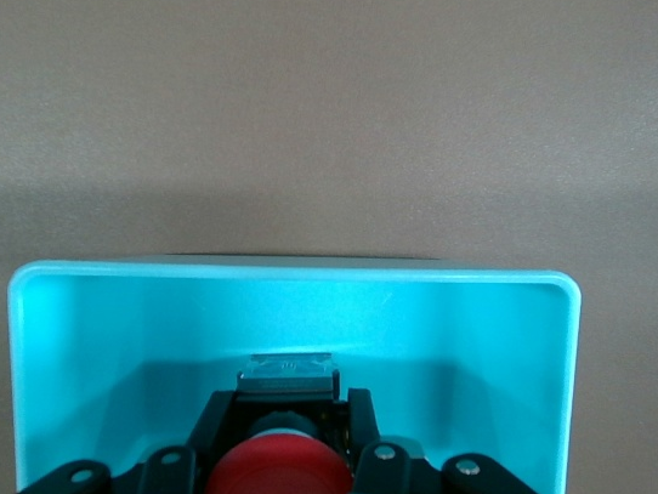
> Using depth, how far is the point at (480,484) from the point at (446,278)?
4.8 cm
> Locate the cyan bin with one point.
(294,313)
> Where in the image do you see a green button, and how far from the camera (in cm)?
not visible
